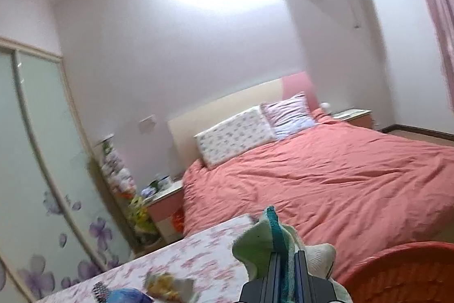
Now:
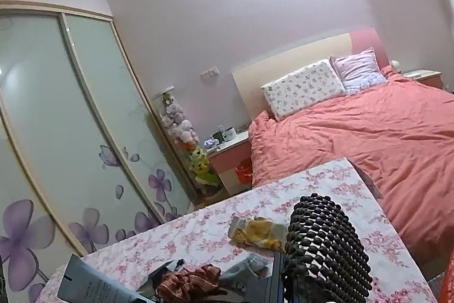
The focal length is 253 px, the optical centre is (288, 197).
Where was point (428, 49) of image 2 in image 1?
[360, 88]
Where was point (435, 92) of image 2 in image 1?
[361, 132]
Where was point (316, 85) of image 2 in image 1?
[246, 133]
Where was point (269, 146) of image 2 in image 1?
[199, 196]
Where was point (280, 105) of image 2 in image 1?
[212, 153]
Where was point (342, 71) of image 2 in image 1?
[273, 117]
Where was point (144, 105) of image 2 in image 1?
[86, 152]
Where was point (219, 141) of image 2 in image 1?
[156, 190]
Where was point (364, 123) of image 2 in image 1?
[289, 170]
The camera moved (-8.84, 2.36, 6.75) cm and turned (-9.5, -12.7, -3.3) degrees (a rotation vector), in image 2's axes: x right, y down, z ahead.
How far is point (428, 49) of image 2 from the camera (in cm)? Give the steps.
Same point in image 1: (360, 88)
Lens distortion: too large to triangulate
Depth by eye ~ 210.5 cm
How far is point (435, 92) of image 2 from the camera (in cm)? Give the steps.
Same point in image 1: (361, 132)
Lens distortion: too large to triangulate
Depth by eye ~ 141.8 cm
